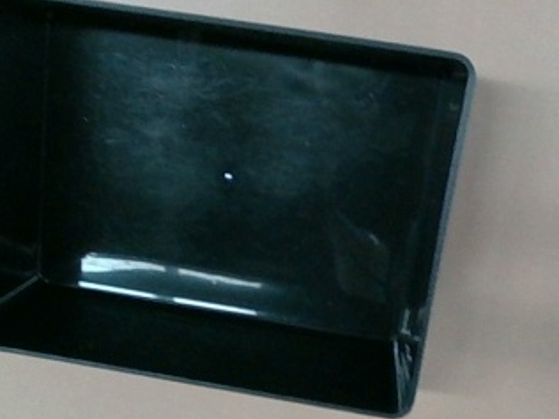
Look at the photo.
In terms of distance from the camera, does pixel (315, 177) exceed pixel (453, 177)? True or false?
True.
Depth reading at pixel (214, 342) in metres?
Around 0.519 meters.
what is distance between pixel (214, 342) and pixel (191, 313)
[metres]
Around 0.047 meters.
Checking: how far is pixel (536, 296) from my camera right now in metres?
Around 0.514 meters.
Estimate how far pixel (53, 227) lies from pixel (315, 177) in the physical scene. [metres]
Around 0.218 meters.
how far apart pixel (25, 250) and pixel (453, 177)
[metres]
Around 0.341 meters.
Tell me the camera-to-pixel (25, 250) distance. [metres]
Around 0.560 meters.
